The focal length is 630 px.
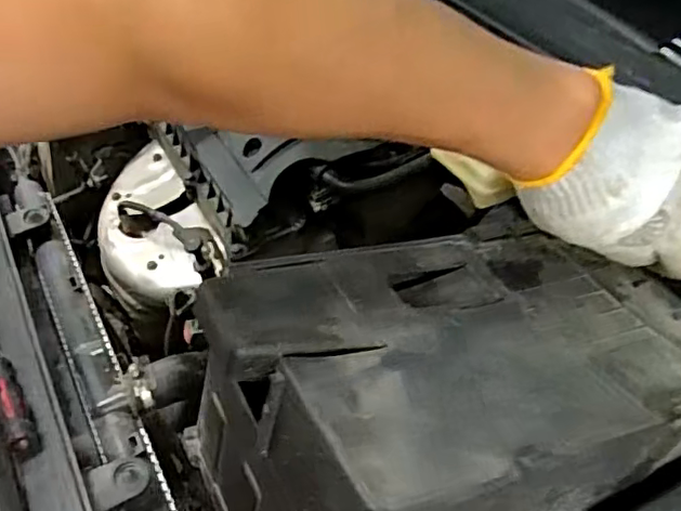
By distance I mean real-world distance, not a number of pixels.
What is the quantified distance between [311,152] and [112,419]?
0.32 meters

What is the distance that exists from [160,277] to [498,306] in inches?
17.59

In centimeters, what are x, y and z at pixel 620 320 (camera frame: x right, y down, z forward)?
(18.2, 4.5, 44.2)

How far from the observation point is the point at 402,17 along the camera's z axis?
28.0 cm

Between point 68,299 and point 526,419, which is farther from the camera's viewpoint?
point 68,299

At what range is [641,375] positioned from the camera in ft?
1.31

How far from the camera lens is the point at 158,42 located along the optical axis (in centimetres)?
23.4

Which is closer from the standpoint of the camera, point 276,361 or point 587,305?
point 276,361

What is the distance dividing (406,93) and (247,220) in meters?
0.33

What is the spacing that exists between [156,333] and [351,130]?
58.5 centimetres

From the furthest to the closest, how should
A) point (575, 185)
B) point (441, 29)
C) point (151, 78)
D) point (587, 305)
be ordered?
point (587, 305)
point (575, 185)
point (441, 29)
point (151, 78)

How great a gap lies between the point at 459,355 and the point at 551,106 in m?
0.14

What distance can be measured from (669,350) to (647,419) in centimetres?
7.8

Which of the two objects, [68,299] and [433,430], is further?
[68,299]

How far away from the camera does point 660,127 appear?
39.4 centimetres

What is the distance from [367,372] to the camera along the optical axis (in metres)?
0.34

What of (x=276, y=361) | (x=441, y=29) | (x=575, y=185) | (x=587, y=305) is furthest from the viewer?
(x=587, y=305)

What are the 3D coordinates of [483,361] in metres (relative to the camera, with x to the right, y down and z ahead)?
(0.081, 0.062, 0.374)

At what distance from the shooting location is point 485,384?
35.7 cm

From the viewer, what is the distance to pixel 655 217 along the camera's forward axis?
1.303 feet

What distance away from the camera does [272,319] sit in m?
0.34

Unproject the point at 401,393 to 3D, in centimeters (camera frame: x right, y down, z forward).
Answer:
(3.1, 7.3, 33.4)

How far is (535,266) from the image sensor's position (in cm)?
47.4
